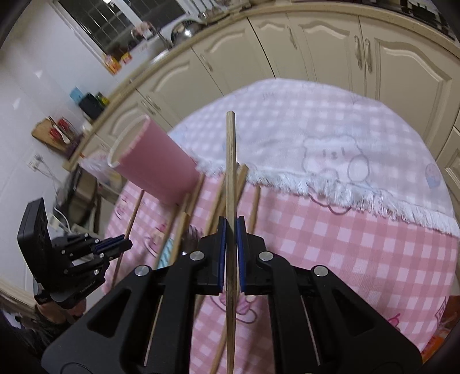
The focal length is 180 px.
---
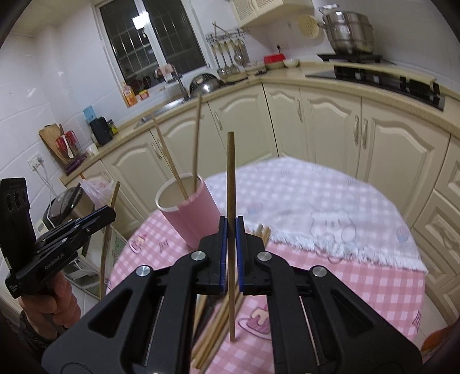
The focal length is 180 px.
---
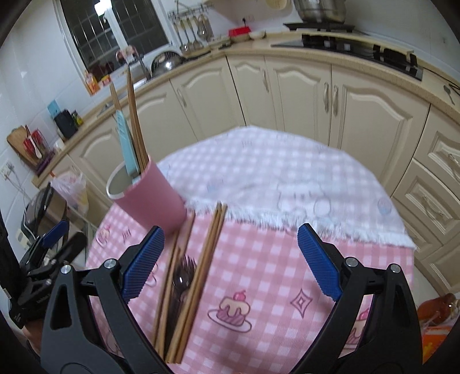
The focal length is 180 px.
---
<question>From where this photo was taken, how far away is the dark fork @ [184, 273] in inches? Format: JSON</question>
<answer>{"estimate_in": 8.0}</answer>
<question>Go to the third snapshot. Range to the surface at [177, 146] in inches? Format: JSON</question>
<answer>{"estimate_in": 49.6}</answer>
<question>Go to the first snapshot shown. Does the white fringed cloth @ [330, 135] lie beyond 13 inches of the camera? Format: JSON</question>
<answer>{"estimate": false}</answer>
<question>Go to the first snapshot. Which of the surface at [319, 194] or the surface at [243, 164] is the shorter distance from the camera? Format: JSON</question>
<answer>{"estimate": "surface at [319, 194]"}</answer>
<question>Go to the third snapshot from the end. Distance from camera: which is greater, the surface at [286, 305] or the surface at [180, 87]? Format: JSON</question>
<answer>{"estimate": "surface at [180, 87]"}</answer>
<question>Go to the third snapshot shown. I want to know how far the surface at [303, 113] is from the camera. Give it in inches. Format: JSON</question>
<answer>{"estimate_in": 32.2}</answer>
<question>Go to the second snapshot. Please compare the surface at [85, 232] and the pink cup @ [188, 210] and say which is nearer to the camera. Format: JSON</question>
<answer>{"estimate": "surface at [85, 232]"}</answer>
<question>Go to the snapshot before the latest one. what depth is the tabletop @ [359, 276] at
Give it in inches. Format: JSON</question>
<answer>{"estimate_in": 6.4}</answer>
